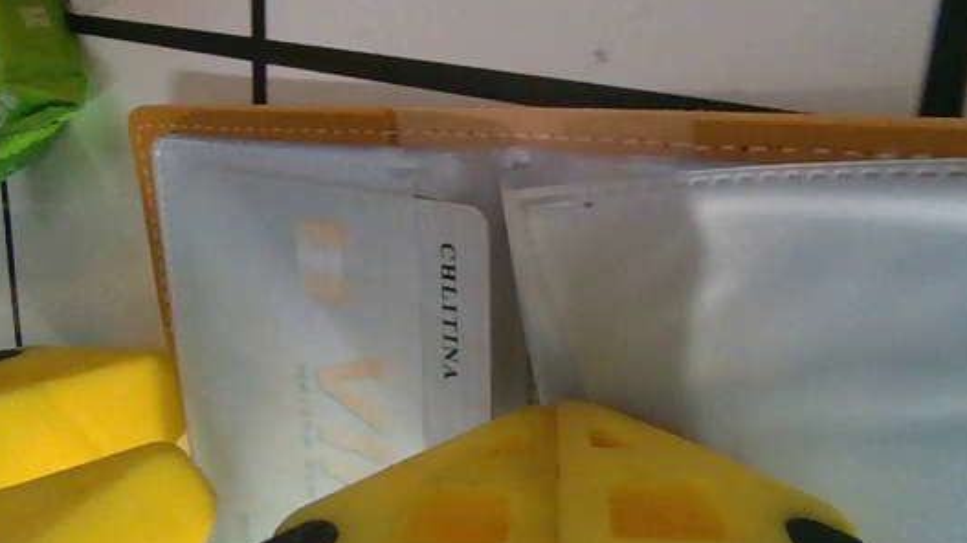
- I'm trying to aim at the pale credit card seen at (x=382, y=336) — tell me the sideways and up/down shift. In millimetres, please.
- left by 23 millimeters / up by 11 millimeters
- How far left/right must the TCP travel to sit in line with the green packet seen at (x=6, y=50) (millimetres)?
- left by 103 millimeters
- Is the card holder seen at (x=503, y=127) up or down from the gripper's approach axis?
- up
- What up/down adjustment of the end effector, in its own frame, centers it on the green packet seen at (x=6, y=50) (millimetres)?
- up by 33 millimeters
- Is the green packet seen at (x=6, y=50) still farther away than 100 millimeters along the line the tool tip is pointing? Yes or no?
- no
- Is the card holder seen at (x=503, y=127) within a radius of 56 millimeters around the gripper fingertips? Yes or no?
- yes
